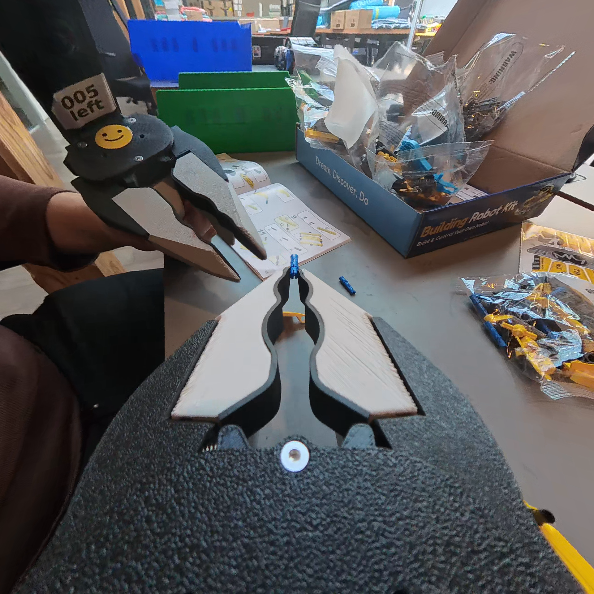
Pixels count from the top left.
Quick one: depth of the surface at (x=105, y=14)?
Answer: 229.4 cm.
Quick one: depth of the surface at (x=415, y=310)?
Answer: 23.5 cm.
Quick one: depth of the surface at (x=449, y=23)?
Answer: 41.4 cm.
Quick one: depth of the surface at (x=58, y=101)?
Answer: 15.7 cm.
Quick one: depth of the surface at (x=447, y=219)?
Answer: 26.0 cm.
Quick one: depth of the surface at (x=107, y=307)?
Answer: 35.8 cm.
